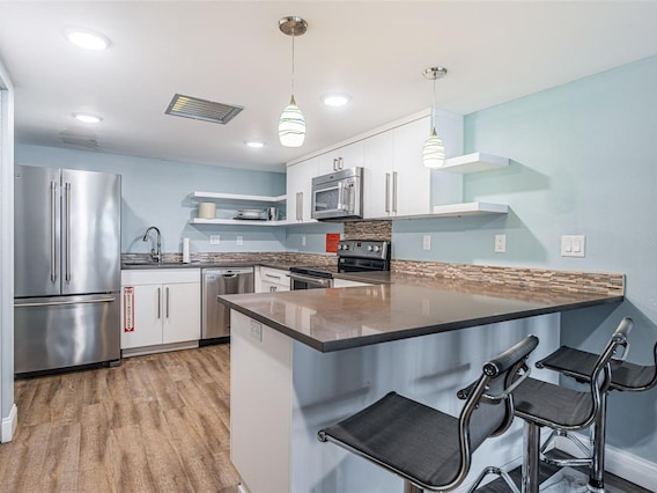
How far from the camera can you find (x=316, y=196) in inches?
153

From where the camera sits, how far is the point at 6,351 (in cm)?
229

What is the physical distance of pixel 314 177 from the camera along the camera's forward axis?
4.07 m

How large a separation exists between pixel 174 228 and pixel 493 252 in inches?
141

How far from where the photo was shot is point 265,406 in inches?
60.2

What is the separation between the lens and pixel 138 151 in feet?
13.8

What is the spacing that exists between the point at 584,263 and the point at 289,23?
1.97m

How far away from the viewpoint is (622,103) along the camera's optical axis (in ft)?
6.88

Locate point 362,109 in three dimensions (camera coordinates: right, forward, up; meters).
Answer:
(0.24, 2.79, 0.96)

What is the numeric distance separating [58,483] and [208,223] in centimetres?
332

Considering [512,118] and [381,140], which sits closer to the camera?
[512,118]

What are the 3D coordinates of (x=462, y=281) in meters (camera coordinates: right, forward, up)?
(0.93, 2.78, -0.24)

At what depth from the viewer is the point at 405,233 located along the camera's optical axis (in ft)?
11.2

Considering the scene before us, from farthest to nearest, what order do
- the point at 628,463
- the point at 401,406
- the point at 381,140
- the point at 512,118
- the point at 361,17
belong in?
1. the point at 381,140
2. the point at 512,118
3. the point at 628,463
4. the point at 361,17
5. the point at 401,406

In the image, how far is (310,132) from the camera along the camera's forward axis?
3403 mm

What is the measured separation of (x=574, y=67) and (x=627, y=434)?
1944 mm

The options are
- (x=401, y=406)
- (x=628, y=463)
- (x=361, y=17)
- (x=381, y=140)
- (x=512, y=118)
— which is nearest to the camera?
(x=401, y=406)

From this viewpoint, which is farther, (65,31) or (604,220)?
(604,220)

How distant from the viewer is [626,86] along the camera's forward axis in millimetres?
2087

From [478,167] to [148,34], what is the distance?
2028mm

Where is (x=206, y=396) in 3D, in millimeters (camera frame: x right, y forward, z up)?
(-901, 2950, -1106)

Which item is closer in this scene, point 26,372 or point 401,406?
point 401,406

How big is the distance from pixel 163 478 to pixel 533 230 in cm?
246
